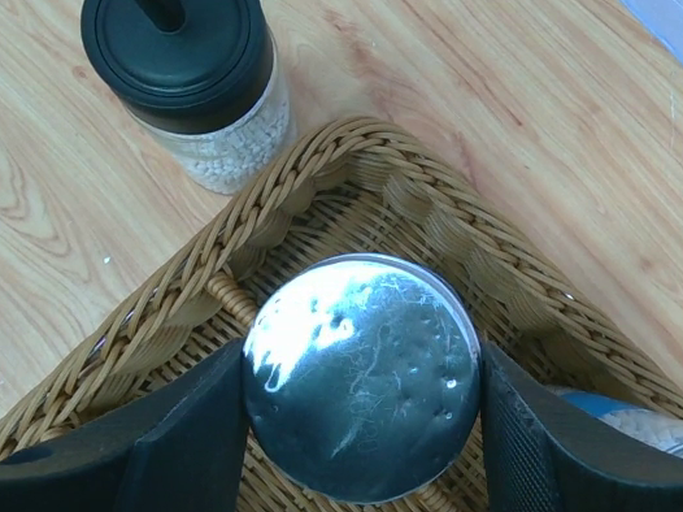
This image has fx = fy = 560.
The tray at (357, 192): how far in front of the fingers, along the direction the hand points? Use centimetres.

Approx. 13.5 cm

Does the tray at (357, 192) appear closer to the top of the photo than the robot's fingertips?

Yes

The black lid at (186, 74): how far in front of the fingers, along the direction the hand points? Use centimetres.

Approx. 9.1 cm

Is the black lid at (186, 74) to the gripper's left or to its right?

Left

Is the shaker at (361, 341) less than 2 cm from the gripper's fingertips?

No

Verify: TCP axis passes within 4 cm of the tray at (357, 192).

No

